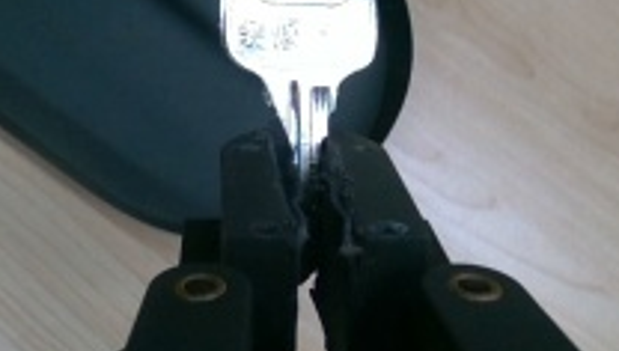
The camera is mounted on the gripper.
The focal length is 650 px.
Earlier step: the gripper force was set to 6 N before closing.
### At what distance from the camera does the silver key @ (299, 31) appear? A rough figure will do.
10 centimeters

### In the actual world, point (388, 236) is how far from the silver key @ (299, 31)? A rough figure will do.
4 centimeters

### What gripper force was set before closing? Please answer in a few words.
6 N

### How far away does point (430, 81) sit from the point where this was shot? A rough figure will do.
30 centimeters

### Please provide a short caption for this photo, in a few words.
Black gripper holding a silver key

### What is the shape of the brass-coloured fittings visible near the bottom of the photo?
Round, ring-like

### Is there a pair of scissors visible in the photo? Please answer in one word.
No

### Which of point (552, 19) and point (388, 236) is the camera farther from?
Point (552, 19)

